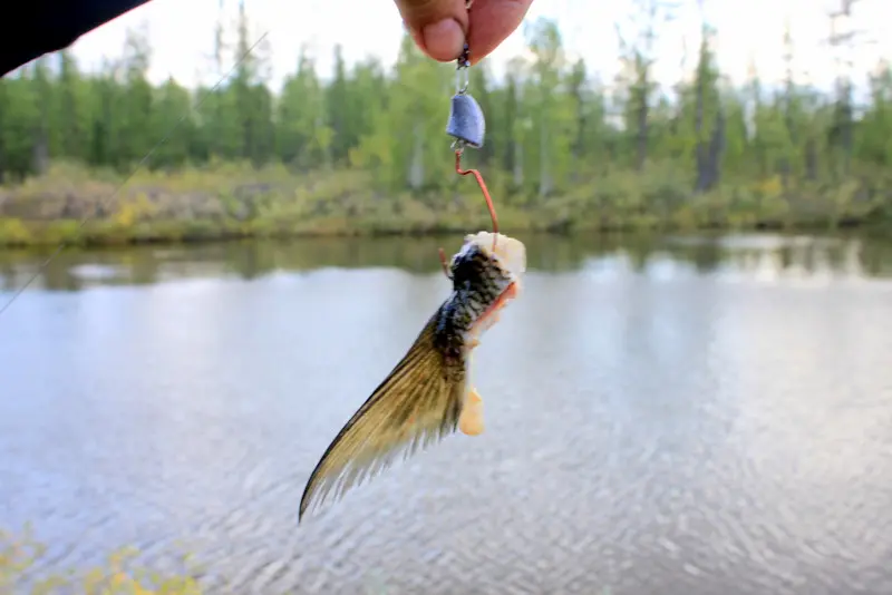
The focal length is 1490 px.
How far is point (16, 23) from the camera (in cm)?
44.9
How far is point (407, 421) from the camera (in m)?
0.447
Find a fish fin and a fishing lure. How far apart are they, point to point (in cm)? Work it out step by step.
Fish fin: at (391, 421), depth ≈ 44.4 cm
Fishing lure: at (436, 350), depth ≈ 44.2 cm
Gap in the image plane ≈ 2.5 cm
Depth gap = 44.4 - 44.2 = 0.2 cm
Distance = √(gap in the image plane² + depth gap²) = √(2.5² + 0.2²) = 2.5 cm
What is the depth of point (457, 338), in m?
0.441
